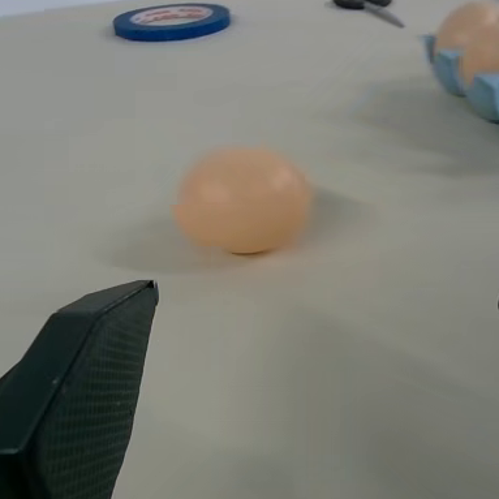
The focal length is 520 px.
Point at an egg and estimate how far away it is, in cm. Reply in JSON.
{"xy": [244, 201], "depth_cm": 19.1}
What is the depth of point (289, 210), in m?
0.198
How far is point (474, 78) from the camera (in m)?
0.279
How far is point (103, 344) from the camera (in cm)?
7.4
